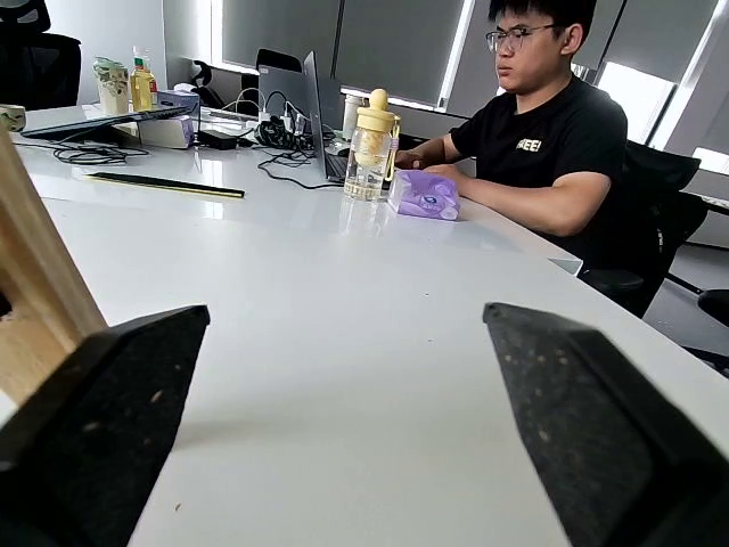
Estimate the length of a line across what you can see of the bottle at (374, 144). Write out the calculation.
Physical size: about 8.5 cm
Opposite edges: (352, 141), (396, 148)
Size in the image = sqrt((396 - 352)^2 + (148 - 141)^2) = 45 px
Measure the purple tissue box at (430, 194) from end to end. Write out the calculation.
Physical size: about 13.1 cm
Opposite edges: (391, 190), (460, 198)
Size in the image = sqrt((460 - 391)^2 + (198 - 190)^2) = 69 px
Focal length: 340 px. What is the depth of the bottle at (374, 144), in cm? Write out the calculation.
Depth = focal length * physical size / size in the image = 340 * 8.5 / 45 = 64.2 cm
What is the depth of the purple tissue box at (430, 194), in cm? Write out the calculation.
Depth = focal length * physical size / size in the image = 340 * 13.1 / 69 = 64.6 cm
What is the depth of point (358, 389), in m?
0.232
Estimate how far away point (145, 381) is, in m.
0.071
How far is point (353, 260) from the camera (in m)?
0.414
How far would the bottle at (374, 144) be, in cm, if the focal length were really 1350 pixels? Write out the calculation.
Depth = focal length * physical size / size in the image = 1350 * 8.5 / 45 = 255.0 cm
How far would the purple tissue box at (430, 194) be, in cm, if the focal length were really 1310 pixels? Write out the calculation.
Depth = focal length * physical size / size in the image = 1310 * 13.1 / 69 = 248.7 cm
